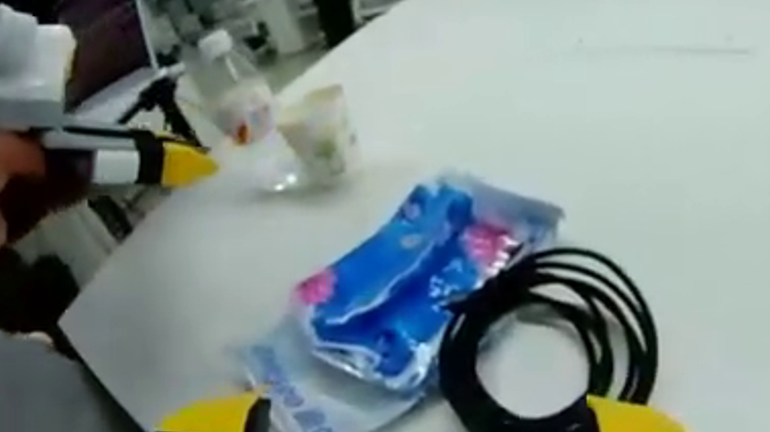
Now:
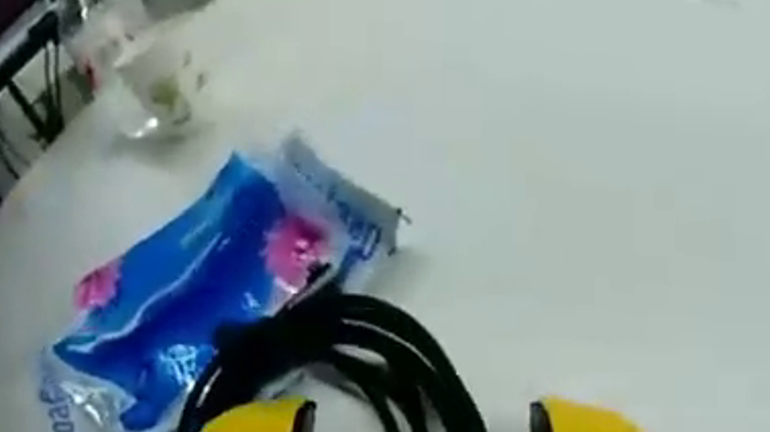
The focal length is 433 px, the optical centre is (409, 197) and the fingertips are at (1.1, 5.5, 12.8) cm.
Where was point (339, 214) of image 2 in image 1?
[517, 216]
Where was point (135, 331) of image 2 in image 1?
[382, 304]
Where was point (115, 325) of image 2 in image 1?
[361, 302]
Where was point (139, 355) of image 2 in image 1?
[377, 325]
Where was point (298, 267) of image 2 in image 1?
[493, 254]
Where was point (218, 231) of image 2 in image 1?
[440, 230]
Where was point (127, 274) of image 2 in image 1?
[342, 276]
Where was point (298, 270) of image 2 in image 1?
[494, 255]
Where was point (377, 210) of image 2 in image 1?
[545, 210]
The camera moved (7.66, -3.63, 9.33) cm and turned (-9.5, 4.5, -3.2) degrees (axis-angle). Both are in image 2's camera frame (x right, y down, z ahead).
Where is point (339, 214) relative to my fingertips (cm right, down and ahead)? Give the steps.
Same point in image 1: (517, 216)
Lens distortion: small
Without the rotation = (517, 216) rotated by (9.5, -4.5, 3.2) degrees = (483, 149)
Shift in x = 483 - 339 = 144 px
Pixels from centre = 483 - 409 = 74 px
Depth = (focal length * move right - pixels from centre * move ahead) / shift = (433 * 7.66 - 74 * 9.33) / 144 = (3316.78 - 690.42) / 144 = 2626.36 / 144 = 18.2 cm
Right of the camera = (x - centre x) * depth / focal length = (339 - 409) * 18.2 / 433 = -2.9 cm
Down from the camera = (y - centre y) * depth / focal length = (214 - 197) * 18.2 / 433 = 0.7 cm
From the fingertips = (right, down, depth) - fingertips = (-2.9, 0.7, 18.2) - (1.1, 5.5, 12.8) = (-4.0, -4.8, 5.4) cm
Between the fingers? no
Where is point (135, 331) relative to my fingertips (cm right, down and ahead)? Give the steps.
Same point in image 1: (382, 304)
Lens distortion: too large to triangulate
Depth by eye: about 14.5 cm
Right of the camera: about -11.2 cm
Down from the camera: about 5.5 cm
From the fingertips = (right, down, depth) - fingertips = (-11.2, 5.5, 14.5) - (1.1, 5.5, 12.8) = (-12.3, 0.0, 1.7) cm
Between the fingers? no
